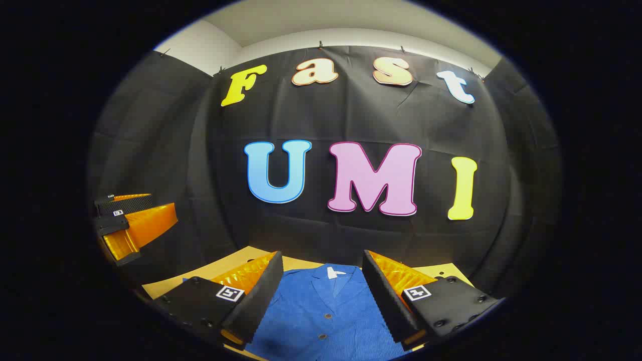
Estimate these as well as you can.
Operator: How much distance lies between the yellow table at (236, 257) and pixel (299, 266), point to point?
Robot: 31.8 centimeters
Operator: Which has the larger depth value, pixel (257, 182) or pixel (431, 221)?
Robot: Pixel (257, 182).
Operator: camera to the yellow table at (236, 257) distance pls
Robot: Approximately 63.3 centimeters.
